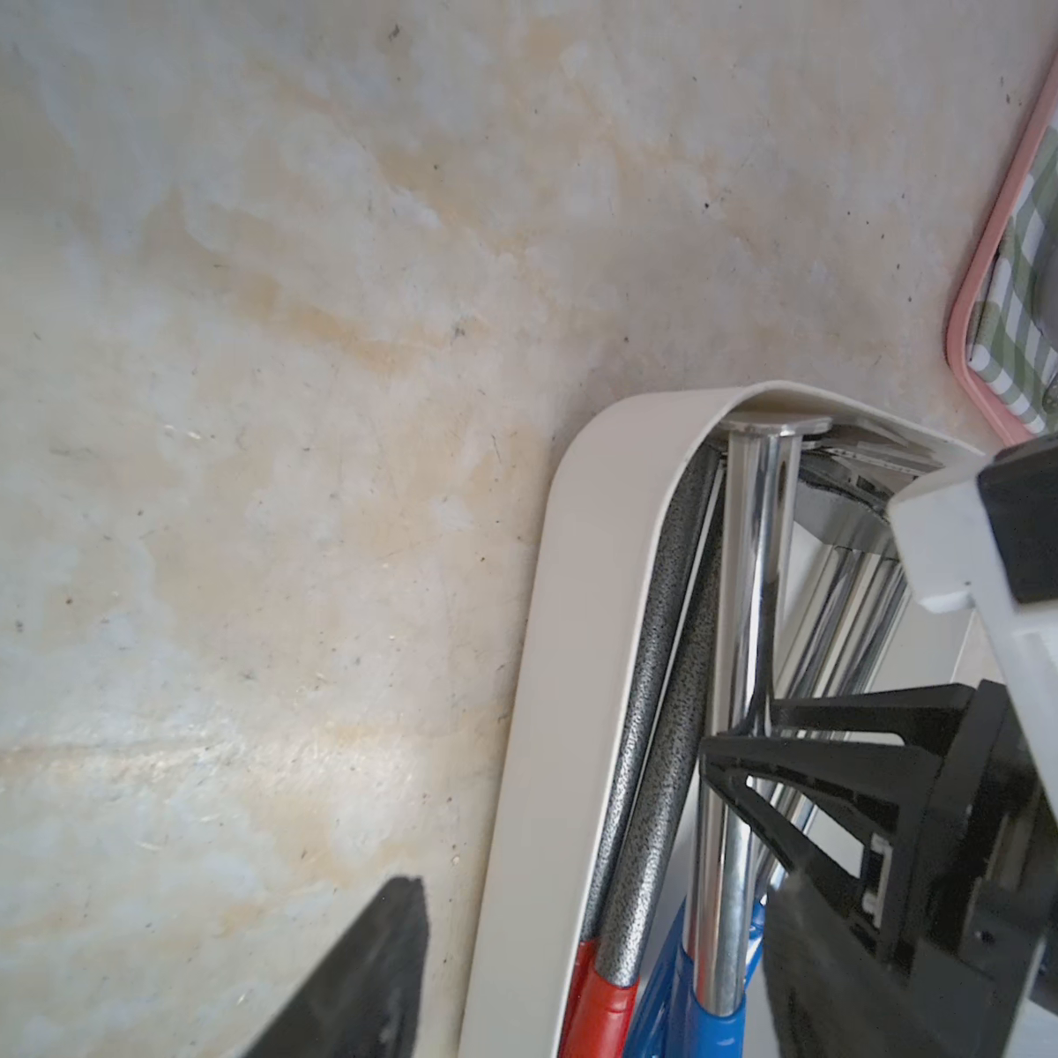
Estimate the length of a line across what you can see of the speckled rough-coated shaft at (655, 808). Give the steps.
Physical span ≈ 14.9 cm
Endpoints: (609, 981), (720, 574)
Apparent span = sqrt((720 - 609)^2 + (981 - 574)^2) = 422 px
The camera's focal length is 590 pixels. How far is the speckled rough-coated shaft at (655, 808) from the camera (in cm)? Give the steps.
Distance from the camera = focal length * physical span / apparent span = 590 * 14.9 / 422 = 20.8 cm
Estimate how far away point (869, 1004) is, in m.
0.063
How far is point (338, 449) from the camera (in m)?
0.196
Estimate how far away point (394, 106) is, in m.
0.179
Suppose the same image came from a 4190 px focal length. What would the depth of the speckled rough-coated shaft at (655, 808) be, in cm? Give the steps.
Distance from the camera = focal length * physical span / apparent span = 4190 * 14.9 / 422 = 147.9 cm
